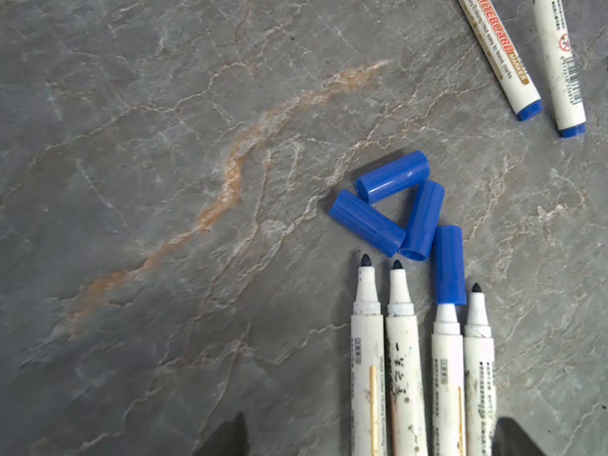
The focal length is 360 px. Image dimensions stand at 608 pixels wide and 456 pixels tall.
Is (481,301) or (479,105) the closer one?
(481,301)

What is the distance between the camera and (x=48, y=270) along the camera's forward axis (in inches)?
5.82

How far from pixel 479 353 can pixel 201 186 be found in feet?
0.45

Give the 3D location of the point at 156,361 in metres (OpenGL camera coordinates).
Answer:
(-0.054, -0.047, -0.145)

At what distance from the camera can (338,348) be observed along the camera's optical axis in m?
0.15

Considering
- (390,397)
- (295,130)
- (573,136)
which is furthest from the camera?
(573,136)

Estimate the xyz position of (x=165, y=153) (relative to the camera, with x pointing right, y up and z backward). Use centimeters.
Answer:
(-5.5, 2.8, -16.2)

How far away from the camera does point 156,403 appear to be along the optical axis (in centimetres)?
14.2

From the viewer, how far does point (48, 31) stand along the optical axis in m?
0.17

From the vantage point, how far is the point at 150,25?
0.17m

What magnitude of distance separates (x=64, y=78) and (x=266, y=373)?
13.6 cm

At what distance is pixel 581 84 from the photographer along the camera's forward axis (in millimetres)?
204

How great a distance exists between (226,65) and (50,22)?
0.07m

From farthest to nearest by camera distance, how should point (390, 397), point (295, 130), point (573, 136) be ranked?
point (573, 136), point (295, 130), point (390, 397)

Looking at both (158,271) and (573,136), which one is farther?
(573,136)

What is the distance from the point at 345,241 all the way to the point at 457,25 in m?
0.14

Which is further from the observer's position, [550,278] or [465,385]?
[550,278]

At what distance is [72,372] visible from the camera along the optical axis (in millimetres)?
141

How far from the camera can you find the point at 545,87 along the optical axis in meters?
0.20

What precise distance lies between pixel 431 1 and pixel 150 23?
144mm

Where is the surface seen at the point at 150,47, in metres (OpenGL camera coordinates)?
(-0.064, 0.072, -0.171)

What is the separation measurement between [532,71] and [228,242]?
195 millimetres

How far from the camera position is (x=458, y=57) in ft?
0.64
